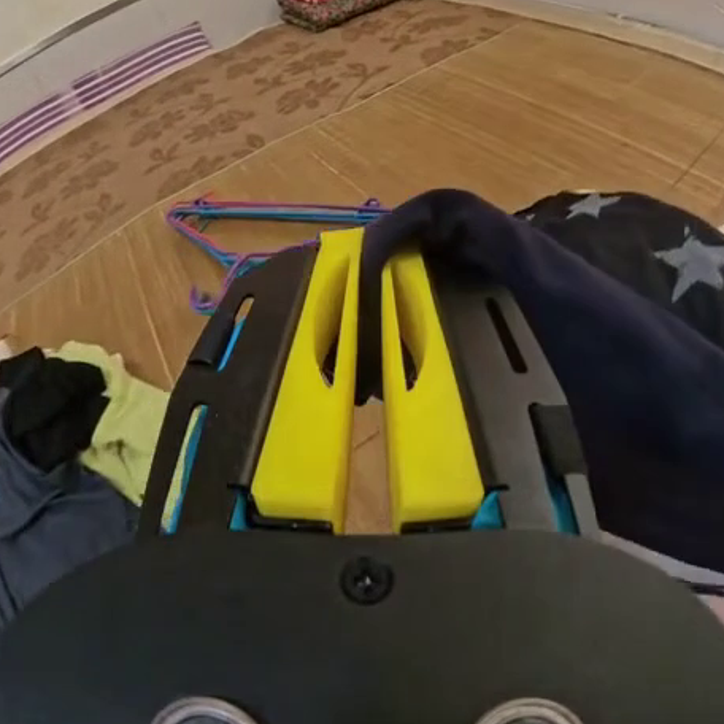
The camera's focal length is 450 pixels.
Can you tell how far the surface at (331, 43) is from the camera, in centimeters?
Around 119.6 cm
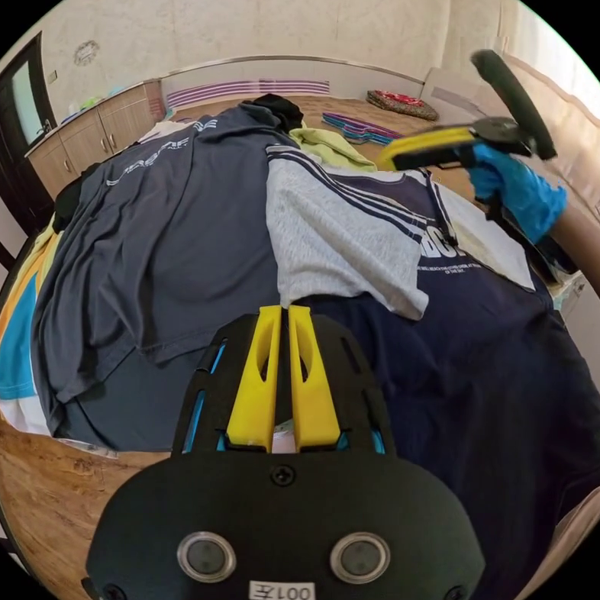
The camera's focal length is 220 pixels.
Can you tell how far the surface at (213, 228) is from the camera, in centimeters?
Around 20.2 cm
